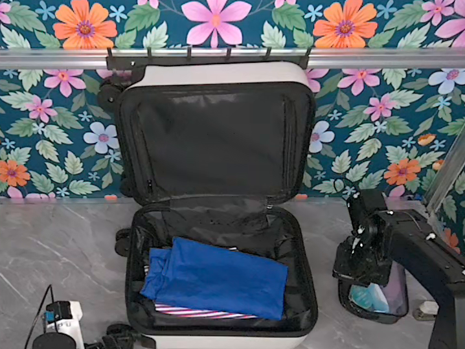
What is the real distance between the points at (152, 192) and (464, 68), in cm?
70.6
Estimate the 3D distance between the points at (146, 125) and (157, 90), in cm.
9.1
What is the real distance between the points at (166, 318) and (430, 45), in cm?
75.6
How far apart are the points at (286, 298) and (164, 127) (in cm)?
42.0
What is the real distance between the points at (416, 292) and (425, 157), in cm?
34.7
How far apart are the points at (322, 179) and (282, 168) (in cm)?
25.2
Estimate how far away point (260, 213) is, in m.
1.070
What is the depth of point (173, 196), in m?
1.084
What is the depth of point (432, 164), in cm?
118.3
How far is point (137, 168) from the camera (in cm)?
100.3
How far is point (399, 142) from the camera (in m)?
1.127
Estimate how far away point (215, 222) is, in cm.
108.7
